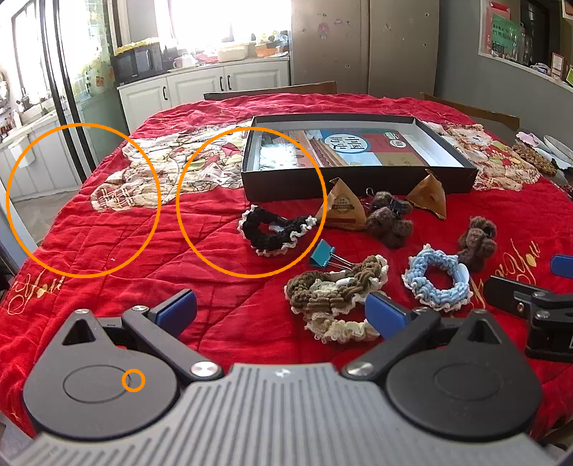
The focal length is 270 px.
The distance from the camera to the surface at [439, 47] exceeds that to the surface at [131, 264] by 95.5 centimetres.
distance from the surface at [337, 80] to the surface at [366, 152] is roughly 122.3 centimetres
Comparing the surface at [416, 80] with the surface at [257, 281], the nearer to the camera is the surface at [257, 281].
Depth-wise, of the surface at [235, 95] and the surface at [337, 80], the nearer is the surface at [235, 95].
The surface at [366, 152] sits 39.8 centimetres from the camera.
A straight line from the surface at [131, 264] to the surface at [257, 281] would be 13.9 centimetres long.
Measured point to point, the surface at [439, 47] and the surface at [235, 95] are 141.5 centimetres apart.
